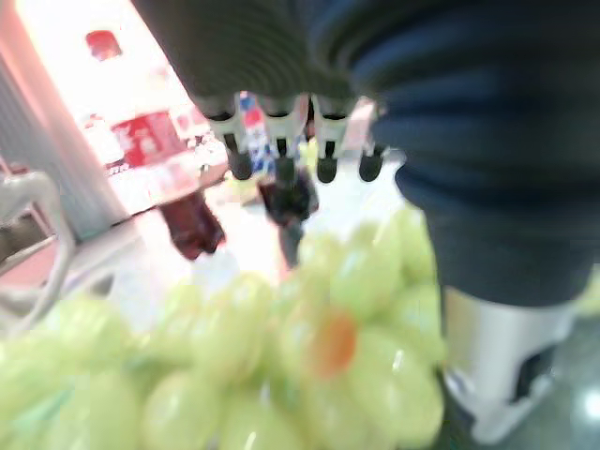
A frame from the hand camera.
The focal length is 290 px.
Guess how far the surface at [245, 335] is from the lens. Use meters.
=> 0.101 meters.
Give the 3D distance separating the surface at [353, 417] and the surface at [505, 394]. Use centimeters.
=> 4.0 centimeters.
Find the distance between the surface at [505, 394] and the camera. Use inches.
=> 2.8 inches.
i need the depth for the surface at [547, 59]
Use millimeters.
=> 39 millimeters.
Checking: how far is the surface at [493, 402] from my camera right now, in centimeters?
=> 7.5 centimeters.
